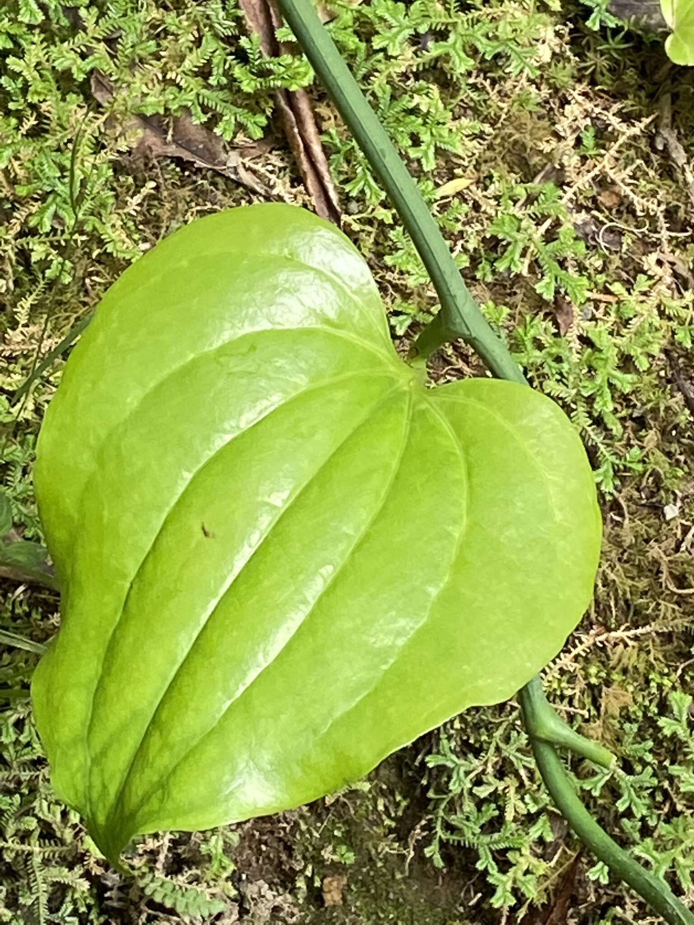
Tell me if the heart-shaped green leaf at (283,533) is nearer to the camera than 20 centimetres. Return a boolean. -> false
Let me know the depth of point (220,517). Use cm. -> 27.6
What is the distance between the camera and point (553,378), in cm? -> 41.5
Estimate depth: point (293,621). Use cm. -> 27.3
